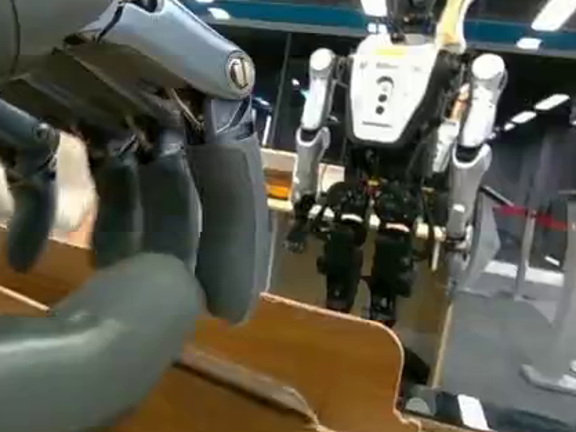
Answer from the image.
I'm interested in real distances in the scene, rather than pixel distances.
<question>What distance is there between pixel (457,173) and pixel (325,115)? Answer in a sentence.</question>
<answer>The real-world distance between pixel (457,173) and pixel (325,115) is approximately 0.54 m.</answer>
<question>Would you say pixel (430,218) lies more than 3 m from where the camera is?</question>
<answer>no</answer>
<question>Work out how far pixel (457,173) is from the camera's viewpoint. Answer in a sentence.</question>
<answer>Pixel (457,173) is at a depth of 2.01 m.</answer>
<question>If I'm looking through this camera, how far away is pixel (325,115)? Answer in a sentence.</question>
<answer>The range from the camera to pixel (325,115) is 2.29 m.</answer>
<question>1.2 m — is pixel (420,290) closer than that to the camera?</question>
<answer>no</answer>
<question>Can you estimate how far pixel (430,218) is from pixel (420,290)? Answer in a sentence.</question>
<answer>The vector from pixel (420,290) to pixel (430,218) has a length of 0.40 m.</answer>
